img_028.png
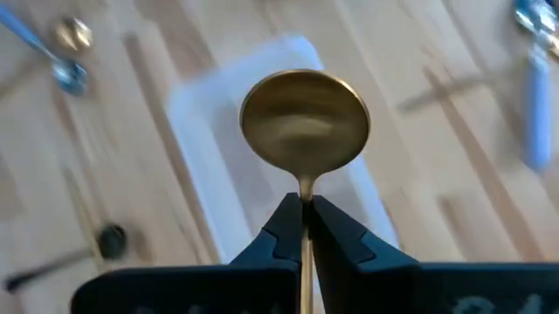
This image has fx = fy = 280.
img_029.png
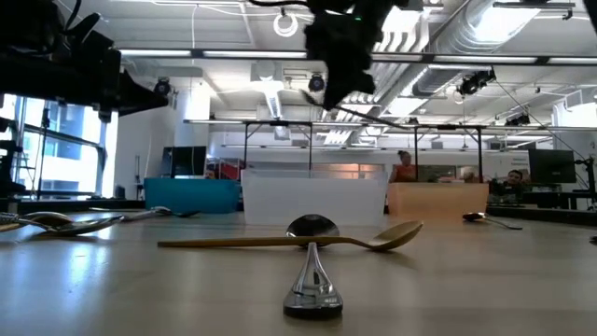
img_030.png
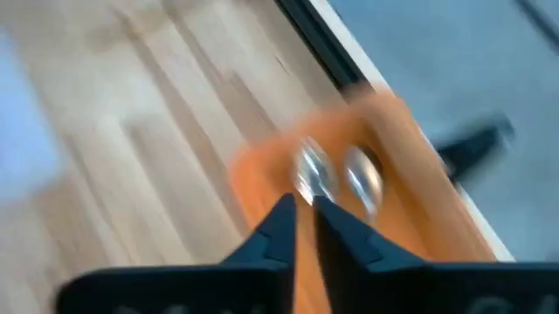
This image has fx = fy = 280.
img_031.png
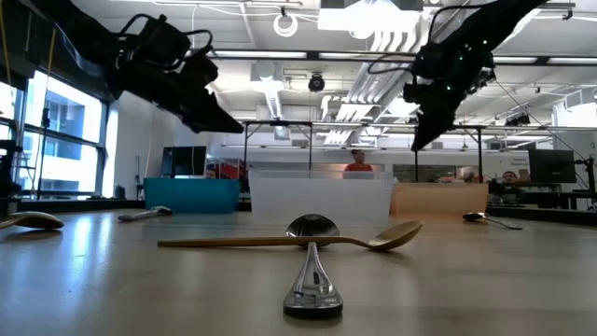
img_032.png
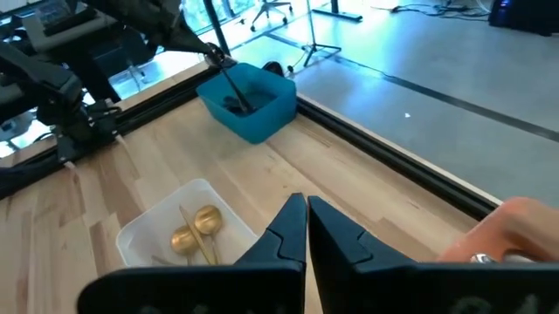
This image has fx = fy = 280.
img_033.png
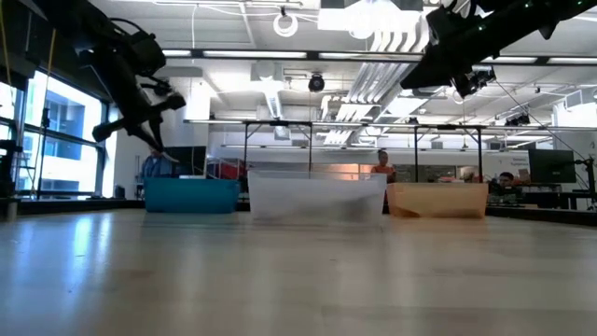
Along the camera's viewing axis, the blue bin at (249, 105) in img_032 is 0.58 m out.
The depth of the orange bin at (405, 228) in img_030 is 0.24 m.
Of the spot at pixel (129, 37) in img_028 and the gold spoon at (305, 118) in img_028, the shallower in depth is the gold spoon at (305, 118) in img_028.
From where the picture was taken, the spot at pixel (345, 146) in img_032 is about 0.46 m away.
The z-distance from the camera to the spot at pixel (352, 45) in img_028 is 0.28 m.
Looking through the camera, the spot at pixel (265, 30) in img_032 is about 3.29 m away.
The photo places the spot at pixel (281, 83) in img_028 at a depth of 0.10 m.
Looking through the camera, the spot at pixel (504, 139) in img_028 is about 0.25 m away.
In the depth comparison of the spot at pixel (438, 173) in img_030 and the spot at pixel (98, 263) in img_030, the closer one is the spot at pixel (438, 173) in img_030.
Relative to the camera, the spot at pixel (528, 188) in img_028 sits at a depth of 0.25 m.
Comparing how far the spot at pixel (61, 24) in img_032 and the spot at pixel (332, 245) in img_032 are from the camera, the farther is the spot at pixel (61, 24) in img_032.
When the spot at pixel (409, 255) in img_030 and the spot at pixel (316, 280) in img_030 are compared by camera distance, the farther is the spot at pixel (316, 280) in img_030.
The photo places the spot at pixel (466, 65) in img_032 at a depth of 2.02 m.
